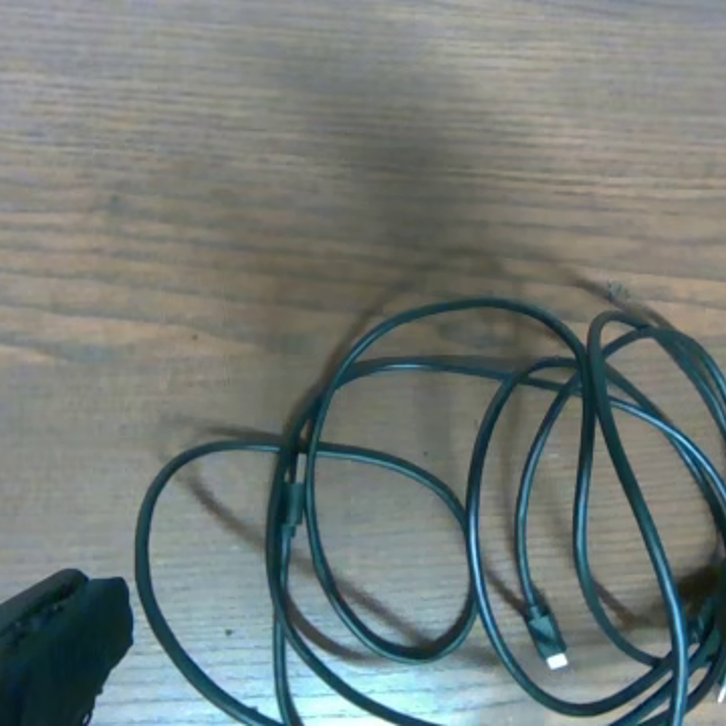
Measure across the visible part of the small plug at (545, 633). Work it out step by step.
True size ≈ 2.8 cm
Opposite edges: (535, 606), (558, 668)
Size in pixels = √((558 - 535)² + (668 - 606)²) = 66 px
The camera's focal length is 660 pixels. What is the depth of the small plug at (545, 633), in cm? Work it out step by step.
Depth = focal length · true size / size in pixels = 660 · 2.8 / 66 = 28.0 cm
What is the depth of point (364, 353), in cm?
29.8
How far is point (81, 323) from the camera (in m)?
0.282
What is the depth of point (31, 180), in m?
0.293
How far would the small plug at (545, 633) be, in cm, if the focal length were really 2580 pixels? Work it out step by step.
Depth = focal length · true size / size in pixels = 2580 · 2.8 / 66 = 109.5 cm
